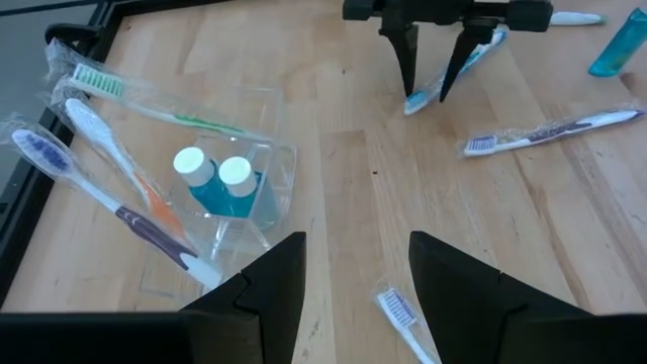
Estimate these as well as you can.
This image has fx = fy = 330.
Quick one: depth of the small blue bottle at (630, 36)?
0.314 metres.

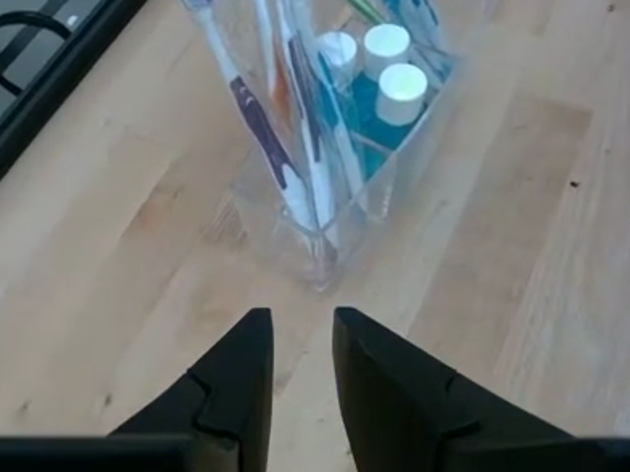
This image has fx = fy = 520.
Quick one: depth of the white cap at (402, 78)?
0.246 metres.

